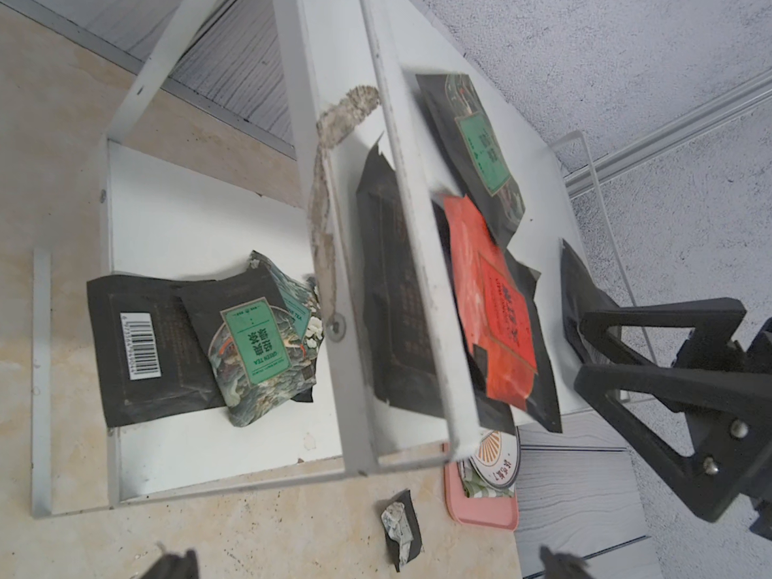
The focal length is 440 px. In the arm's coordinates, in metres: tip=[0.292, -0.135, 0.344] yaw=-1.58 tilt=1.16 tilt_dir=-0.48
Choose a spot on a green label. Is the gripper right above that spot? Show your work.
Green label: pixel (252, 322)
Where the gripper would land: (3, 567)
Error right in the image ≈ 0.062 m
Error up in the image ≈ 0.133 m
Image right, in the arm's axes = (cos(yaw), sin(yaw)) = (cos(-1.58), sin(-1.58)) = (-0.009, -1.000)
Image up, in the arm's axes = (-sin(yaw), cos(yaw)) = (1.000, -0.009)
Move = error right × image right + error up × image up = 0.062 × (-0.009, -1.000) + 0.133 × (1.000, -0.009) = (0.132, -0.063) m
Target = tip + move = (0.292, -0.135) + (0.132, -0.063) = (0.424, -0.198) m
Distance to move = √(0.132² + (-0.063)²) = 0.146 m
Lined up (within 0.02 m)? 0.146 ≥ 0.02, so no
